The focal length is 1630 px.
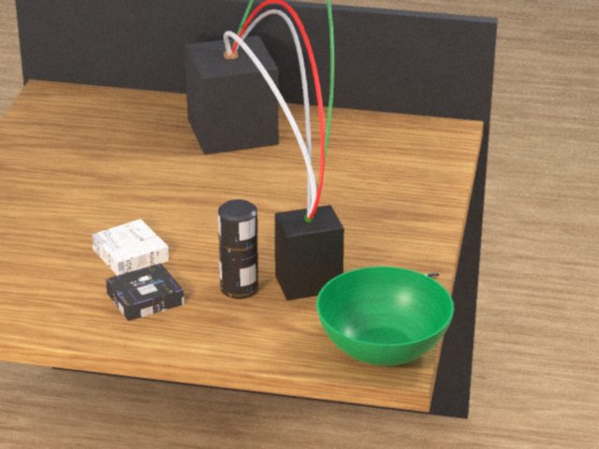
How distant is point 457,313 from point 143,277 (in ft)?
2.668

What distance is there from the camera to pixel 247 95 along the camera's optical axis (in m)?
2.536

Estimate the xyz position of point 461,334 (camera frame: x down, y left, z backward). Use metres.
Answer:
(0.196, -0.289, -2.903)

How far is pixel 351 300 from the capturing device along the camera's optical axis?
86.00 inches

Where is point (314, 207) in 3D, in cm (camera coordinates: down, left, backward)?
(-2.3, -2.1, -218.2)

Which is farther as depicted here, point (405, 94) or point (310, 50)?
point (405, 94)

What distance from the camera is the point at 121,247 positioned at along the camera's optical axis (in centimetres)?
230.2

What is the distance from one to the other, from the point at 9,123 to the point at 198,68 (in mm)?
353

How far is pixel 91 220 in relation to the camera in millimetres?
2411

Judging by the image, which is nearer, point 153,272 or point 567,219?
point 153,272

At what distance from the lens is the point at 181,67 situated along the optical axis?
2.721 metres

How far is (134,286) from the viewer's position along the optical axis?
2221mm

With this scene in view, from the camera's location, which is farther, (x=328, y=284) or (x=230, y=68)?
(x=230, y=68)

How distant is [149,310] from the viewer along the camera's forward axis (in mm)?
2204

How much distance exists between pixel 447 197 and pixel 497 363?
0.762 m

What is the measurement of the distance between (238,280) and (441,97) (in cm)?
61.0

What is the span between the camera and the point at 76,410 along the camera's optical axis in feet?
9.915
